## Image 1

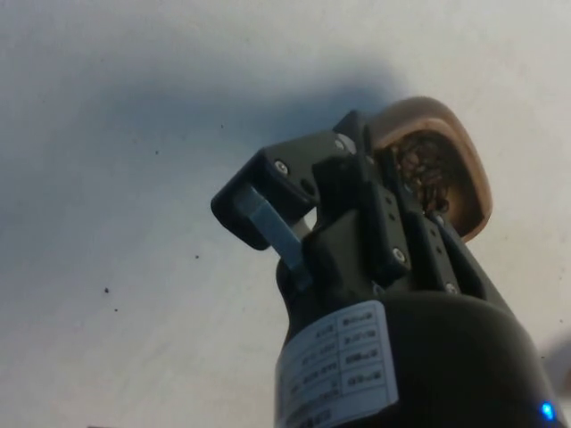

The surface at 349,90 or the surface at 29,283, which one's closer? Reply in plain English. The surface at 349,90.
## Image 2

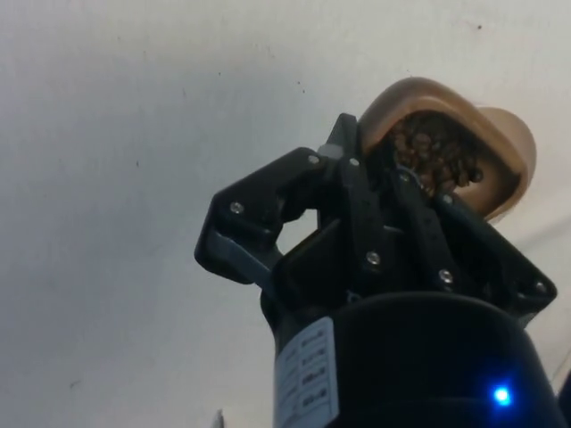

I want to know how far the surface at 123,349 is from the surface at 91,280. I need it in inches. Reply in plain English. It's about 3.4 inches.
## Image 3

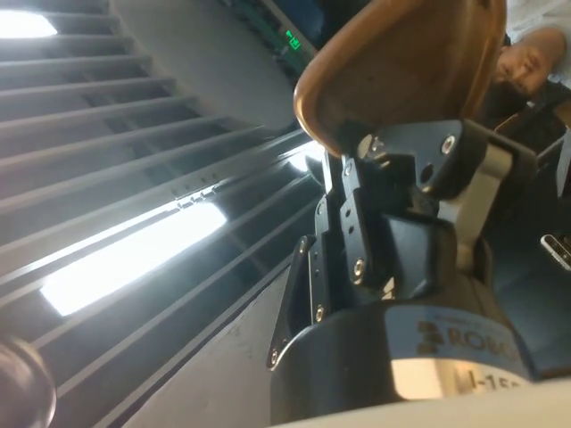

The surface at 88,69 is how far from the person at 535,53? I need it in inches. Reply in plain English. My estimate is 91.2 inches.
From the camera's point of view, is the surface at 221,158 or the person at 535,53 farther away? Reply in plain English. I'd go with the surface at 221,158.
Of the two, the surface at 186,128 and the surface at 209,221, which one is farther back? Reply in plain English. Looks like the surface at 186,128.
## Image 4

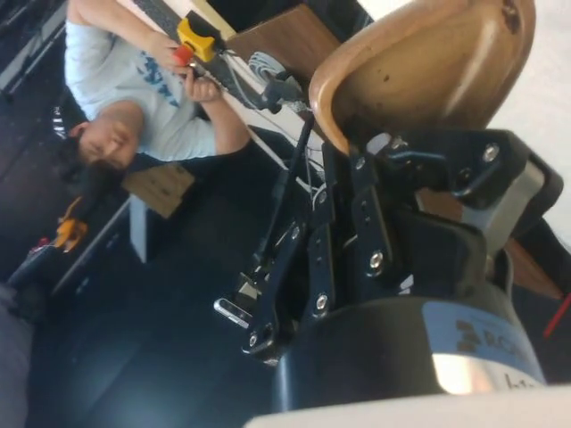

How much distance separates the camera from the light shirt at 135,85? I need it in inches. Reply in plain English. 67.3 inches, roughly.
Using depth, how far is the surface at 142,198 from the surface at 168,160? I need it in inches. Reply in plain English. 57.4 inches or so.
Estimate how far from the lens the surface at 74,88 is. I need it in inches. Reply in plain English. Approximately 65.9 inches.
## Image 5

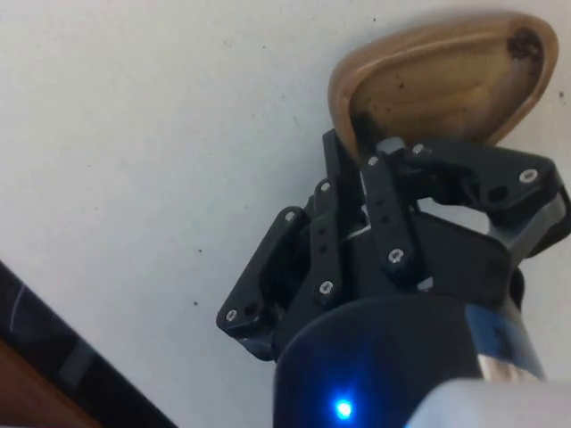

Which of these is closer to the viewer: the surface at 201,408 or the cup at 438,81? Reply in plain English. Going with the cup at 438,81.
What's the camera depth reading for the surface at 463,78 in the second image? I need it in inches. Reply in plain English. 18.1 inches, roughly.
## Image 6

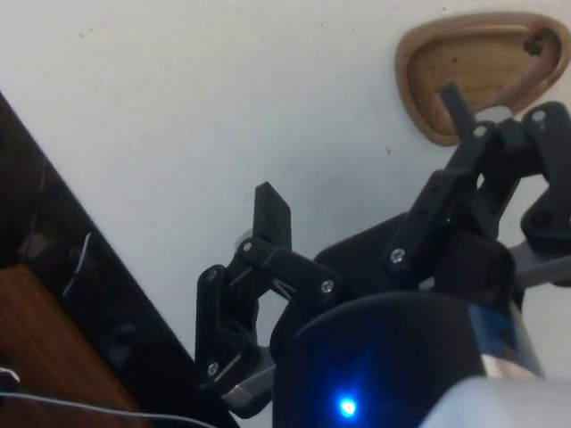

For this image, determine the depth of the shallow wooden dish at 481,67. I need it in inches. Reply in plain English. 12.8 inches from the camera.
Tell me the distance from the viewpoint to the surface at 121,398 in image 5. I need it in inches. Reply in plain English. It's roughly 25.4 inches from the lens.
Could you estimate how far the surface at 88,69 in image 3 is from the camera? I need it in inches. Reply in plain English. 118.6 inches from the camera.
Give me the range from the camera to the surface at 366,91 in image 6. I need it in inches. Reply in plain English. Roughly 14.2 inches from the viewpoint.
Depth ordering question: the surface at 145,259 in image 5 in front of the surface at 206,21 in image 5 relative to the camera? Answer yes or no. no
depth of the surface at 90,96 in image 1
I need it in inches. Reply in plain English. Estimated at 10.5 inches.
